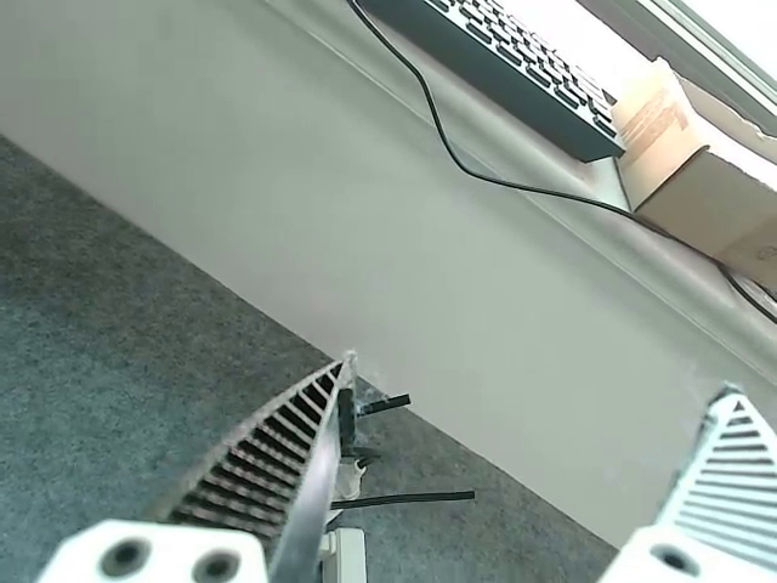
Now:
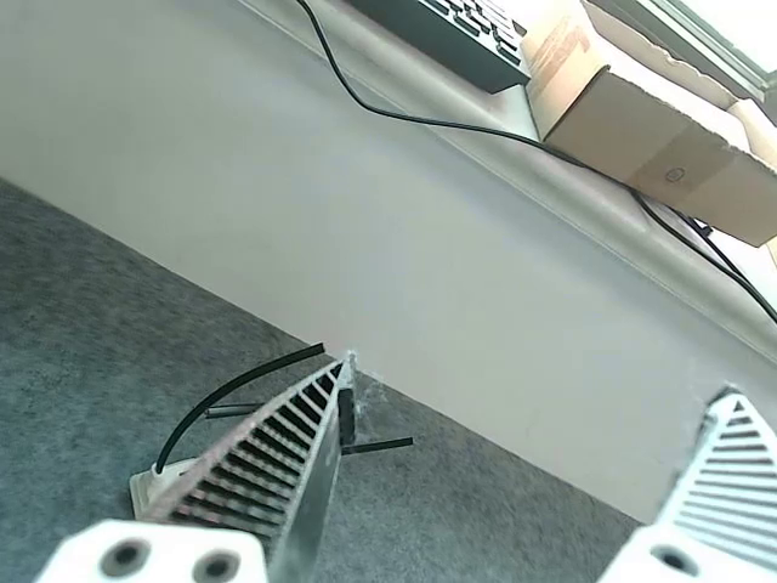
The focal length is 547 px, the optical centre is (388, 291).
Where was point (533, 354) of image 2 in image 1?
[600, 416]
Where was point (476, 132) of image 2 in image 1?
[570, 201]
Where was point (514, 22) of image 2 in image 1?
[603, 91]
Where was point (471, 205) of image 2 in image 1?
[552, 266]
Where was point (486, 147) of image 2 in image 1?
[577, 215]
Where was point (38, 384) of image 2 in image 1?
[124, 403]
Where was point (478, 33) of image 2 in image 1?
[577, 105]
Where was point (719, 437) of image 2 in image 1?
on the gripper
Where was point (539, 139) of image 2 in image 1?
[630, 209]
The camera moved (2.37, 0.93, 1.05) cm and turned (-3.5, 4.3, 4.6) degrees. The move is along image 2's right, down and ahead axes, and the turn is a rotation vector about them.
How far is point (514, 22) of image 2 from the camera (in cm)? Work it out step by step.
In image 1: (603, 91)
Lens distortion: small
Without the rotation = (603, 91) rotated by (3.5, -4.3, -4.6) degrees = (544, 43)
Shift in x = 544 - 514 = 30 px
Pixels from centre = 544 - 388 = 156 px
Depth = (focal length × move right - pixels from centre × move ahead) / shift = (547 × 2.37 - 156 × 1.05) / 30 = (1296.39 - 163.8) / 30 = 1132.59 / 30 = 37.8 cm
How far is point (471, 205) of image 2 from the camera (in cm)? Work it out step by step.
In image 1: (552, 266)
Lens distortion: small
Without the rotation = (552, 266) rotated by (3.5, -4.3, -4.6) degrees = (505, 222)
Shift in x = 505 - 471 = 34 px
Pixels from centre = 505 - 388 = 117 px
Depth = (focal length × move right - pixels from centre × move ahead) / shift = (547 × 2.37 - 117 × 1.05) / 34 = (1296.39 - 122.85) / 34 = 1173.54 / 34 = 34.5 cm
